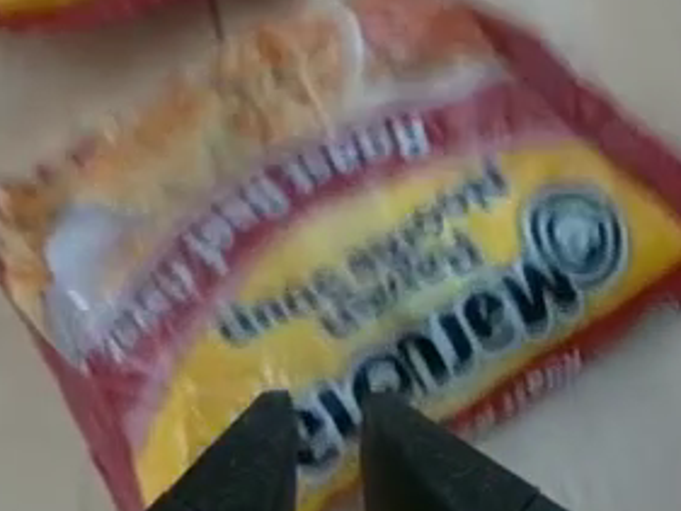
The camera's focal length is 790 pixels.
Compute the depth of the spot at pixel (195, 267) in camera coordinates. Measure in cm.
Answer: Roughly 15.1 centimeters from the viewpoint.
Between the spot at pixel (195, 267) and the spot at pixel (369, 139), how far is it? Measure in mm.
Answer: Roughly 43 millimeters in a straight line.
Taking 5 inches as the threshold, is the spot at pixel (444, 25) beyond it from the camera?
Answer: yes
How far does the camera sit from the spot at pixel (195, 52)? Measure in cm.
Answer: Close to 21.2 centimeters.
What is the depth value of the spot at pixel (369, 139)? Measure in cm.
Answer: Maybe 15.9 centimeters.
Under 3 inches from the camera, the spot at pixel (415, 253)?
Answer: no
